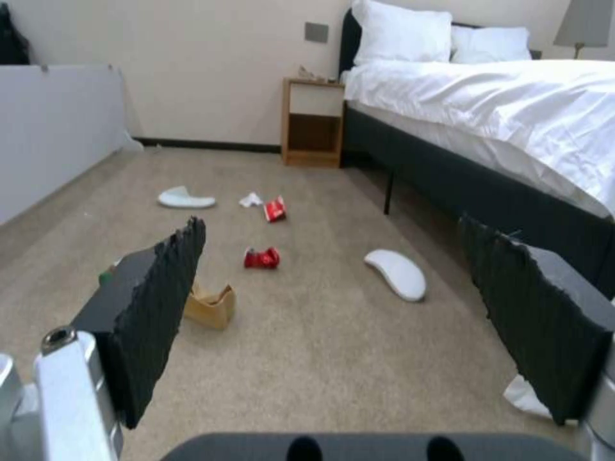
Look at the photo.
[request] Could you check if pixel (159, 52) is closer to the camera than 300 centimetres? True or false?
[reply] true
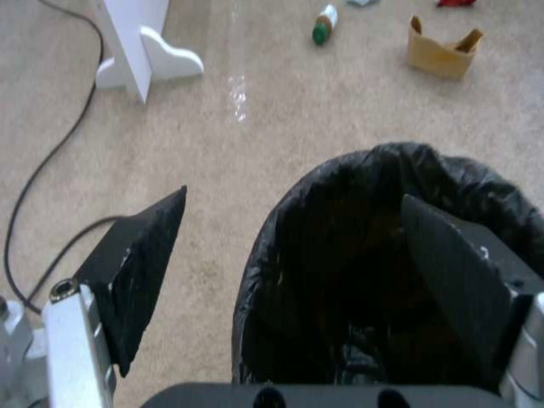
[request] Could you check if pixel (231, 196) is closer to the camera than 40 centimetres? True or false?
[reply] false
